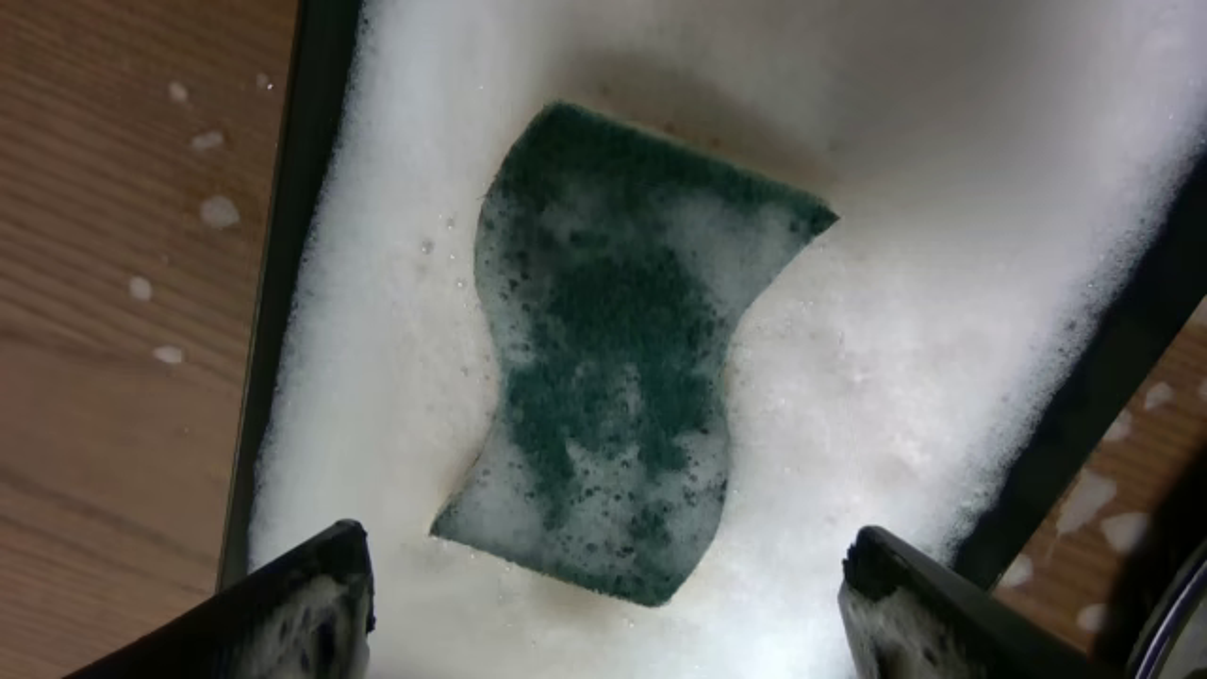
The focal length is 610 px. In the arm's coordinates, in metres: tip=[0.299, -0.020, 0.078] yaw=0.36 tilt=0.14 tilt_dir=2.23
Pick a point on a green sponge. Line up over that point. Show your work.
Green sponge: at (613, 368)
Where the gripper would land: (615, 392)
Offset right in the image: about -0.001 m
Offset up in the image: about 0.007 m
Image right, in the arm's axes = (cos(yaw), sin(yaw)) = (cos(0.36), sin(0.36)) = (0.936, 0.352)
Image up, in the arm's axes = (-sin(yaw), cos(yaw)) = (-0.352, 0.936)
Move = offset right * image right + offset up * image up = -0.001 * (0.936, 0.352) + 0.007 * (-0.352, 0.936) = (-0.003, 0.006) m
Goal = tip + move = (0.299, -0.020) + (-0.003, 0.006) = (0.296, -0.014) m
Distance to move = sqrt((-0.003)^2 + 0.006^2) = 0.007 m
Lined up already (within 0.02 m)? 0.007 < 0.02, so yes
